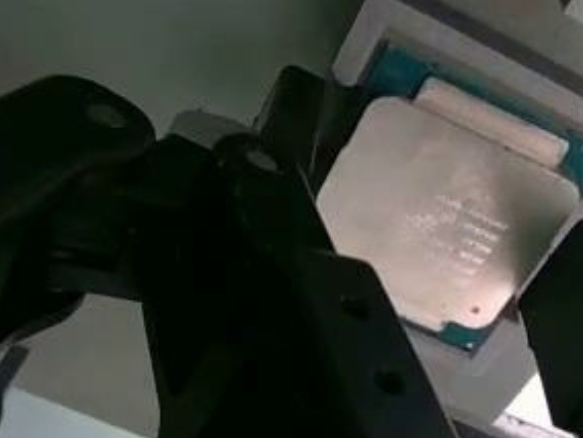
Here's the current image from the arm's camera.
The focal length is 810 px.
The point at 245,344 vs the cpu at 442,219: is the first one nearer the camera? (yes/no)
Yes
